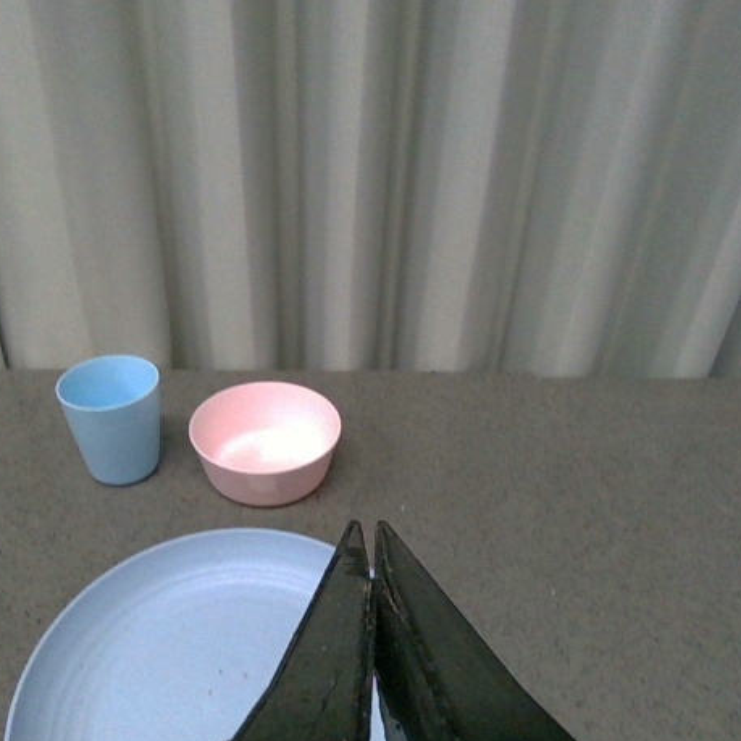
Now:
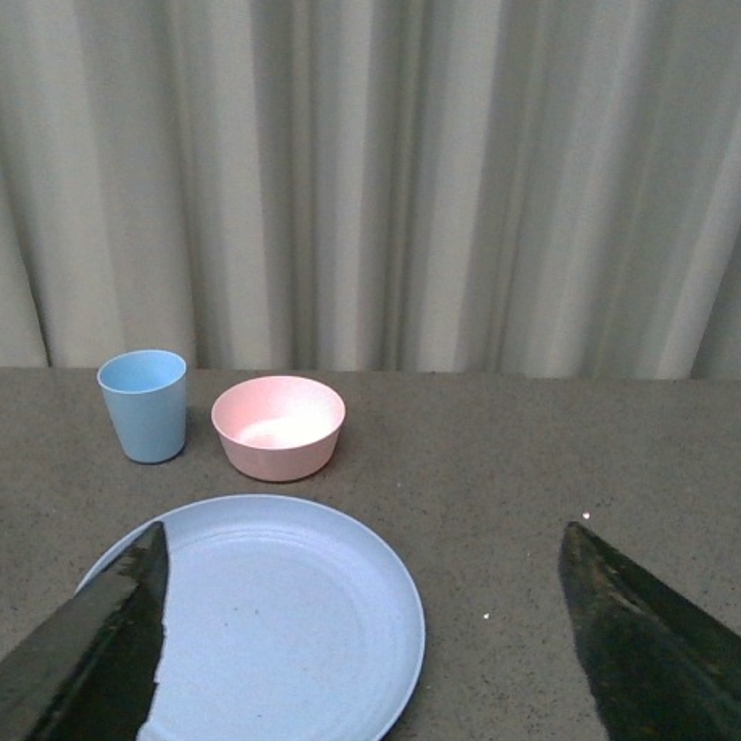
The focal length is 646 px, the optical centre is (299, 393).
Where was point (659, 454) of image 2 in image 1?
[686, 466]
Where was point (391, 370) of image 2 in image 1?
[387, 368]
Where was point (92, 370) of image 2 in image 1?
[54, 375]
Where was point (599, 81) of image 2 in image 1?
[626, 46]
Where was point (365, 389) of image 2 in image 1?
[360, 393]
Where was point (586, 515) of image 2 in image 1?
[614, 543]
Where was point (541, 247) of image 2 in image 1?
[554, 235]
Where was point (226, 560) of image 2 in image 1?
[208, 609]
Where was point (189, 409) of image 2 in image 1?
[164, 419]
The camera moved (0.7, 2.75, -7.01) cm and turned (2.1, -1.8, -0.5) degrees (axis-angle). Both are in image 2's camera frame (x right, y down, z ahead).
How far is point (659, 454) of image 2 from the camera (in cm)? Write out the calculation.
Same point in image 1: (686, 466)
Lens distortion: small
With the camera's turn undone = (686, 466) rotated by (-2.1, 1.8, 0.5) degrees = (715, 495)
Shift in x = 715 - 659 = 56 px
Pixels from centre = 715 - 299 = 416 px
Depth = (focal length × move right - pixels from centre × move ahead) / shift = (646 × 0.7 - 416 × (-7.01)) / 56 = (452.2 - (-2916.16)) / 56 = 3368.36 / 56 = 60.1 cm
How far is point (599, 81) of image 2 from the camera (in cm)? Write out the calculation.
Same point in image 1: (626, 46)
Lens distortion: small
With the camera's turn undone = (626, 46) rotated by (-2.1, 1.8, 0.5) degrees = (648, 73)
Shift in x = 648 - 599 = 49 px
Pixels from centre = 648 - 299 = 349 px
Depth = (focal length × move right - pixels from centre × move ahead) / shift = (646 × 0.7 - 349 × (-7.01)) / 49 = (452.2 - (-2446.49)) / 49 = 2898.69 / 49 = 59.2 cm
